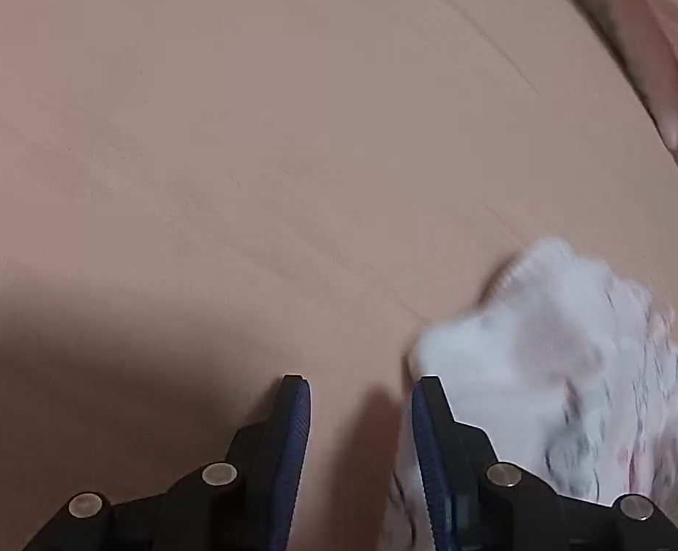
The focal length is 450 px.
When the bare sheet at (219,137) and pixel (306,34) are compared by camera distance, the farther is pixel (306,34).
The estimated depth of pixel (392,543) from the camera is 12.3 cm.
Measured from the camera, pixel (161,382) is 10.7 cm away.
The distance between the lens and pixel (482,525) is 6.7 cm.
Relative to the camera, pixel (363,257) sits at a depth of 15.1 cm.
